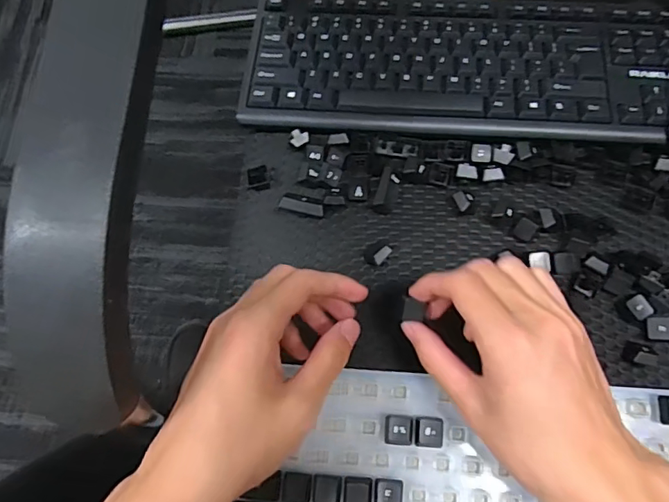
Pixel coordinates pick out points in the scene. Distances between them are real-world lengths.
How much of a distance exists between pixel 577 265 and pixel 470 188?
0.097m

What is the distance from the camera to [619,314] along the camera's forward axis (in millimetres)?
353

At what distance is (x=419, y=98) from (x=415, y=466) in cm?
26.9

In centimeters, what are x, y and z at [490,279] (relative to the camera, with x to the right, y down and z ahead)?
(8.5, 1.6, 26.8)

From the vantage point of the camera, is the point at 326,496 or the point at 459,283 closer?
the point at 459,283

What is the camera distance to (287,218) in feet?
1.293

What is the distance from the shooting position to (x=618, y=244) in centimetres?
36.9

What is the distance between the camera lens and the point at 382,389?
1.072ft

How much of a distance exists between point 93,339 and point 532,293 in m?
0.211

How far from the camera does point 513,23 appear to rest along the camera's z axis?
0.412 metres

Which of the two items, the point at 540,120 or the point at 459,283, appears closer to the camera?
the point at 459,283

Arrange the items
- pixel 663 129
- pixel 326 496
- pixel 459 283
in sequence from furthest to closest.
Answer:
pixel 663 129
pixel 326 496
pixel 459 283

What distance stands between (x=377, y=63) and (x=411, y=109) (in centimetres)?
5.2

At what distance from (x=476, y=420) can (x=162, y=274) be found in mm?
724

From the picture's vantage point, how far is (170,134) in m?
0.929

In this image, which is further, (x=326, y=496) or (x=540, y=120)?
(x=540, y=120)

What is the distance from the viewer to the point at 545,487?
23.8cm

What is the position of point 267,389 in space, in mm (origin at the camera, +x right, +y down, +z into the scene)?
(-32, 68, 245)

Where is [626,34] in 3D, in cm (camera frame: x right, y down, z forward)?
(24.0, -17.8, 39.9)

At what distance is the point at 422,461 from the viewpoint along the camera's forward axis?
1.030ft

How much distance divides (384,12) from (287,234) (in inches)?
8.30

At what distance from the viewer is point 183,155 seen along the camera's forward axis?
0.932 meters

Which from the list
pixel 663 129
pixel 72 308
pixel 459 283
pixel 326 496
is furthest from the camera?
pixel 663 129
